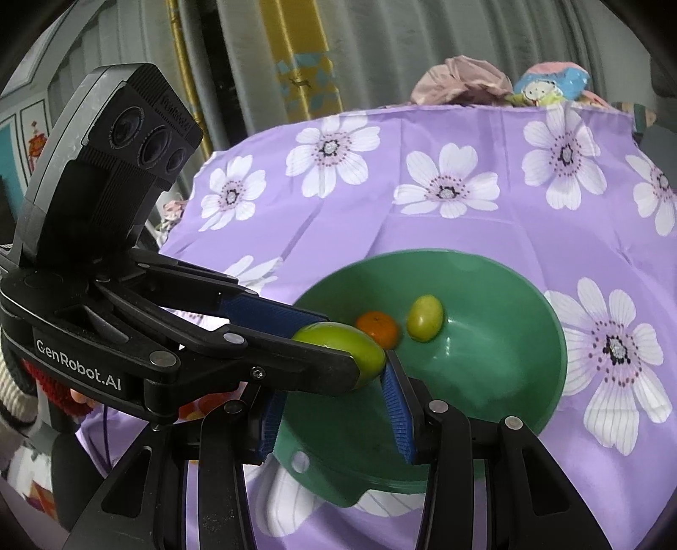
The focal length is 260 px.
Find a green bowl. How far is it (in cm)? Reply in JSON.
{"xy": [494, 361], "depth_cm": 19.2}
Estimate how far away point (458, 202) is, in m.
0.47
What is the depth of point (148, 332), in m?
0.06
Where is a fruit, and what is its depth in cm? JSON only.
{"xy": [342, 336], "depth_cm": 10.7}
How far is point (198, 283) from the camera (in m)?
0.12
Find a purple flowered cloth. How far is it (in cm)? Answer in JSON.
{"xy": [262, 222], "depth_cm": 59.8}
